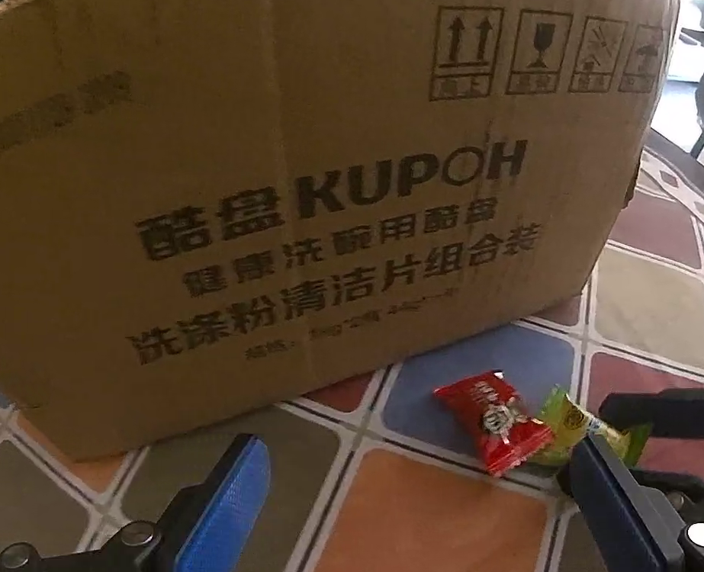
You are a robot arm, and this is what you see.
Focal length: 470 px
**Question:** how far away is pixel (416, 374) from the camera in this shot
Reply in plain English.
**Answer:** Judging by eye, pixel (416, 374) is 0.181 m from the camera.

**Question:** How far away does pixel (260, 326) sit from the point where this was shot? Reply in plain English.
**Answer:** The z-distance from the camera to pixel (260, 326) is 0.136 m.

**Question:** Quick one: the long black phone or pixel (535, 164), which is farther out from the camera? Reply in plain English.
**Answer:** The camera can't see the long black phone from here.

